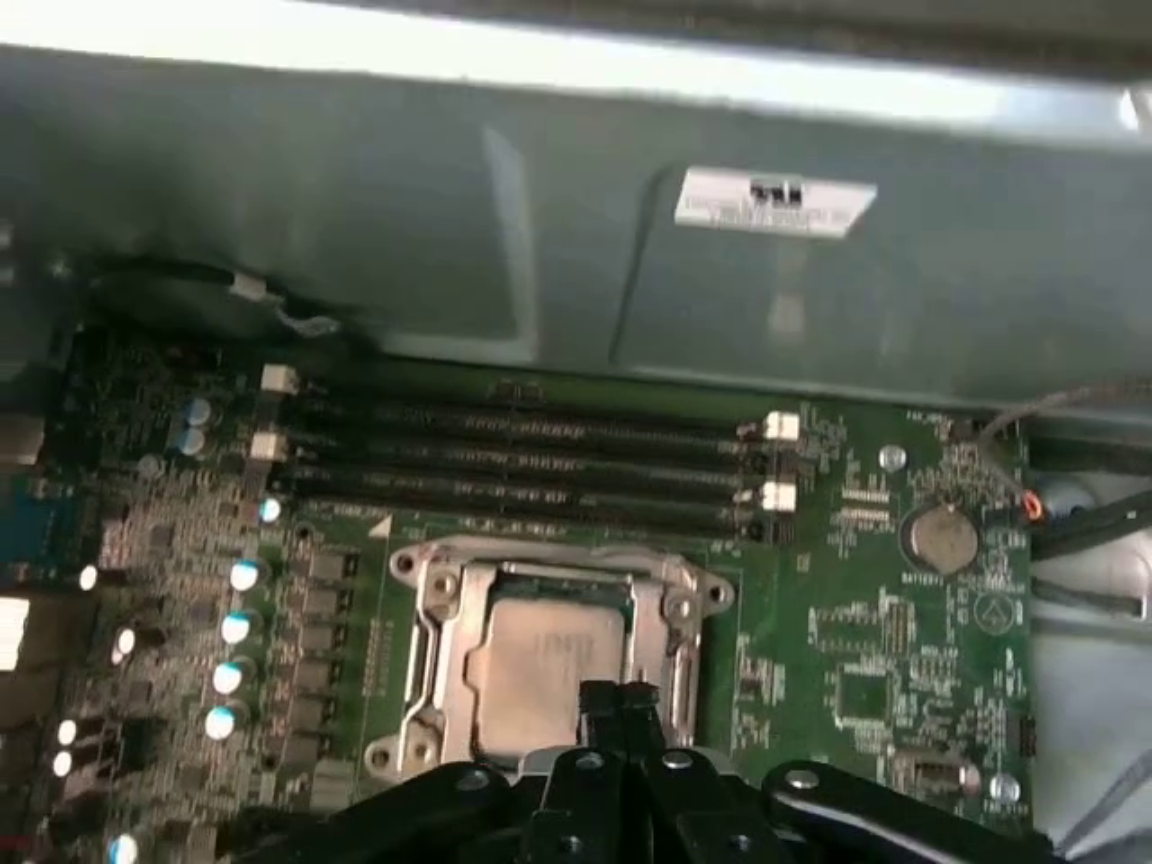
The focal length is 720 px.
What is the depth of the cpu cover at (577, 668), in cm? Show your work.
Real span ~ 8.3 cm
Endpoints: (409, 657), (696, 677)
Apparent span = sqrt((696 - 409)**2 + (677 - 657)**2) = 288 px
Distance from the camera = focal length * real span / apparent span = 720 * 8.3 / 288 = 20.8 cm
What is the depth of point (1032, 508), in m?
0.202
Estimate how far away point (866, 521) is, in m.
0.219
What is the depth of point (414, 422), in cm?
22.1
